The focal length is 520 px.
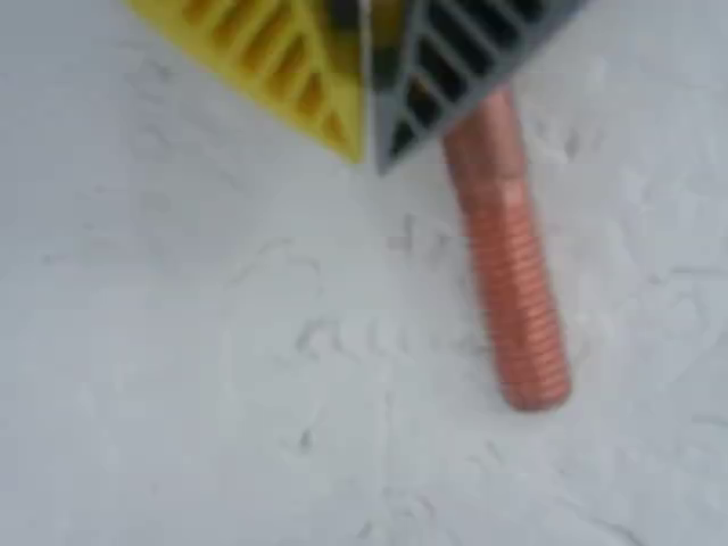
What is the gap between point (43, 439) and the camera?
139 mm

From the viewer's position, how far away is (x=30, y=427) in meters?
0.139

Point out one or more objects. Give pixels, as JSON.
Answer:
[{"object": "copper threaded bolt", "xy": [509, 286]}, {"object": "white mat", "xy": [206, 377]}]

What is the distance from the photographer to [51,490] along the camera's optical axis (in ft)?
0.444

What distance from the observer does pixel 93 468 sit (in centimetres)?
13.9

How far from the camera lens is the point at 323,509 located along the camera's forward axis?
14.2 centimetres

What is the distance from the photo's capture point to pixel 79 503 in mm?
135

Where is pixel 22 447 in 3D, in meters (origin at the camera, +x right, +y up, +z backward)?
(-0.087, -0.048, -0.137)

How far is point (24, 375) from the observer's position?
14.2 centimetres

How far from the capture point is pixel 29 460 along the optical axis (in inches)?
5.38
